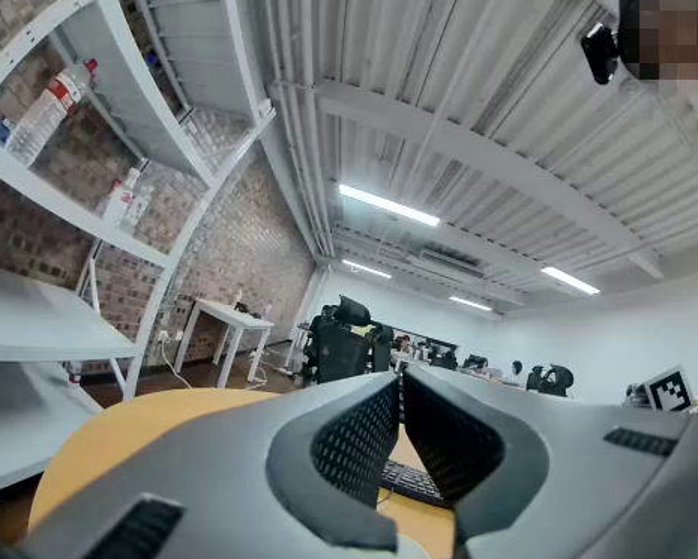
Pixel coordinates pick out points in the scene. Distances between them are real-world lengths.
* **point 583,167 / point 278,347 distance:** 532 cm
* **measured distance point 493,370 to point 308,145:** 450 cm
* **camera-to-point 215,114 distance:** 133 cm
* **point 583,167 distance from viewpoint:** 122 cm
